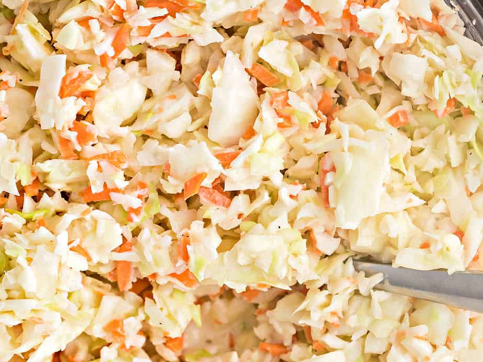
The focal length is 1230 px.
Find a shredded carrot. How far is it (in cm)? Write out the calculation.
Pixel: (323, 177)
Edges: (325, 205), (327, 154)
Size in pixels = √((327 − 325)² + (205 − 154)²) = 51 px
Actual size ≈ 1.8 cm
Depth = focal length × actual size ÷ size in pixels = 1230 × 1.8 ÷ 51 = 43.4 cm
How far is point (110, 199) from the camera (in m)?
0.431
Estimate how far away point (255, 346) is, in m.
0.463
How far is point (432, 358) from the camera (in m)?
0.434
